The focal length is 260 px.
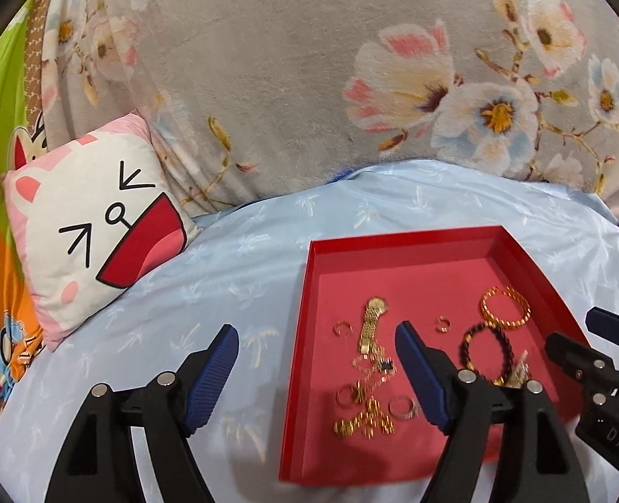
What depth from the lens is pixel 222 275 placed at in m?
0.331

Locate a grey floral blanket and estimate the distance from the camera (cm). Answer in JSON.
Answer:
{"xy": [294, 89], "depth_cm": 33.5}

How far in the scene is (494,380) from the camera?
0.152 m

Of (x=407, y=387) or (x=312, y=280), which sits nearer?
(x=407, y=387)

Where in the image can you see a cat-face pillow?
(93, 240)

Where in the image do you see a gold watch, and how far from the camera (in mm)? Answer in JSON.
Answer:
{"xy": [372, 322], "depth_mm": 234}

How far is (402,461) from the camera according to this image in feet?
0.410

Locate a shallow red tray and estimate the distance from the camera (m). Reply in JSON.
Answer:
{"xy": [399, 241], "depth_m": 0.279}

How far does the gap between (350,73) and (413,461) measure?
44.4 centimetres

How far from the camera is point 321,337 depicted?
23.5 centimetres

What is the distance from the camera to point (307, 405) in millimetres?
176

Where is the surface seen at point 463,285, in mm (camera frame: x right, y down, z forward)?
(173, 37, 251)

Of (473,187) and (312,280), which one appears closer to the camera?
(312,280)

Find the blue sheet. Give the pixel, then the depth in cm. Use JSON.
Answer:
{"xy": [231, 257], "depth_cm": 35.1}

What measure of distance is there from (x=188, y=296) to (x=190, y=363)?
262 millimetres

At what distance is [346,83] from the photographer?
319 mm

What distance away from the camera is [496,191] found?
1.062 feet

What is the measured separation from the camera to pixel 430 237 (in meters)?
0.272

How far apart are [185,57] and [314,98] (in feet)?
0.769

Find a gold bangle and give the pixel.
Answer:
[520, 315]

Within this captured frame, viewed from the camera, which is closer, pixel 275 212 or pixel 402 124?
pixel 402 124

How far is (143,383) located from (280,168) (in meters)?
0.389

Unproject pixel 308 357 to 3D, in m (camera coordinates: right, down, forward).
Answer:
(-0.001, 0.089, 0.202)
